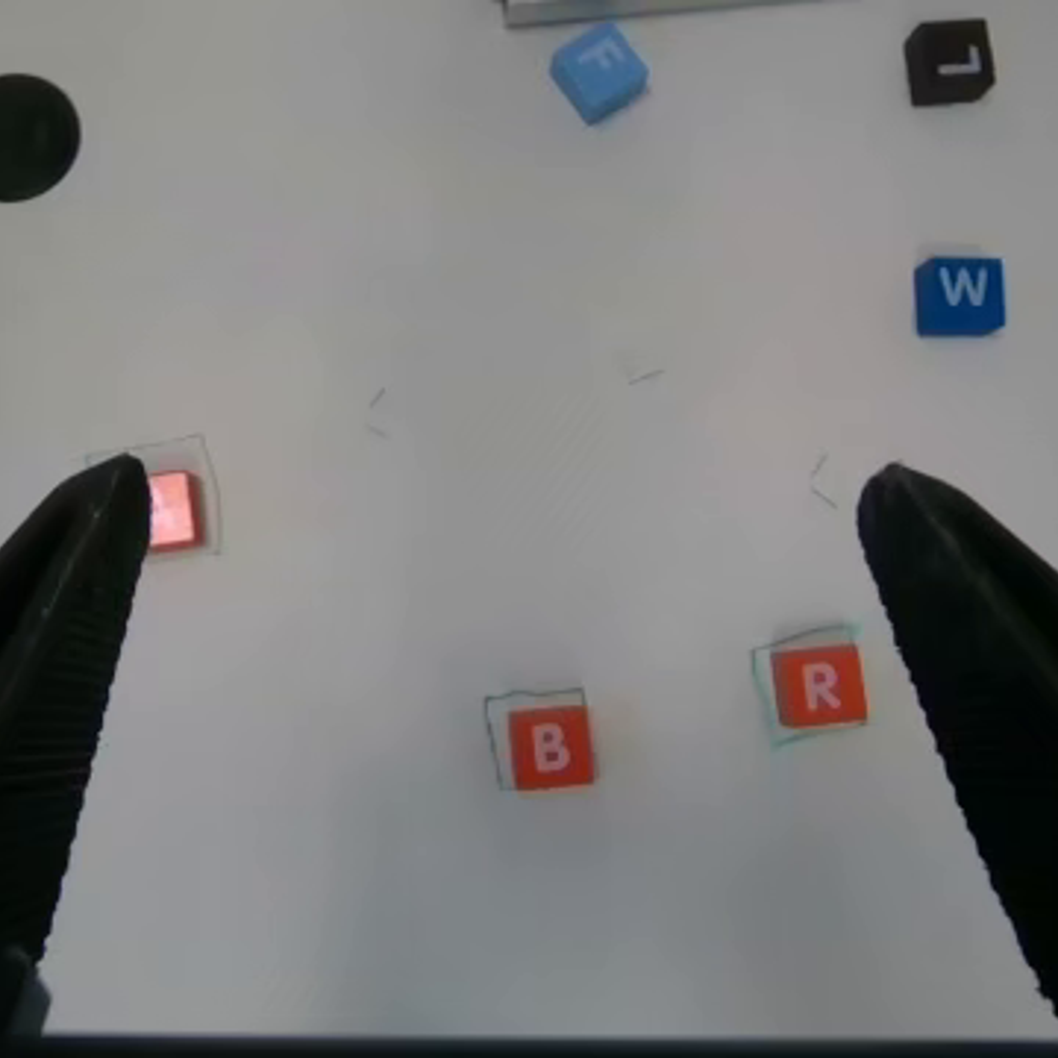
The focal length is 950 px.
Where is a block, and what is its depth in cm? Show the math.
Pixel: (601, 74)
Edges: (566, 96), (630, 49)
Size in the image = √((630 − 566)² + (96 − 49)²) = 79 px
Physical size ≈ 3.2 cm
Distance from the camera = focal length × physical size / size in the image = 950 × 3.2 / 79 = 38.5 cm
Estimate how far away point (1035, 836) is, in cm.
8.9
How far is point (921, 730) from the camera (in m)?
0.38
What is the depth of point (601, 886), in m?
0.37
